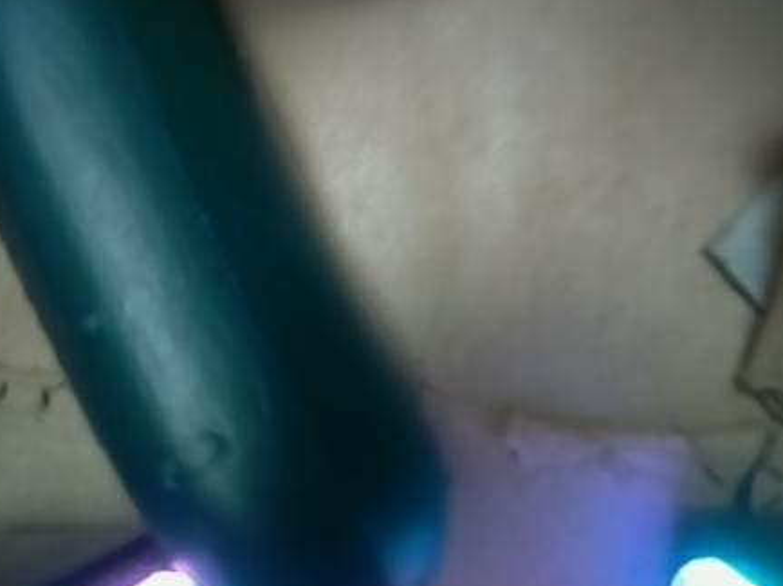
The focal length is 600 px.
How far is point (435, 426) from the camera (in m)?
0.06
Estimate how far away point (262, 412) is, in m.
0.04
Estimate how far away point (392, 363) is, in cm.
6.3
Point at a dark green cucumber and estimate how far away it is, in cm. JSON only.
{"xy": [260, 430], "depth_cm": 4.5}
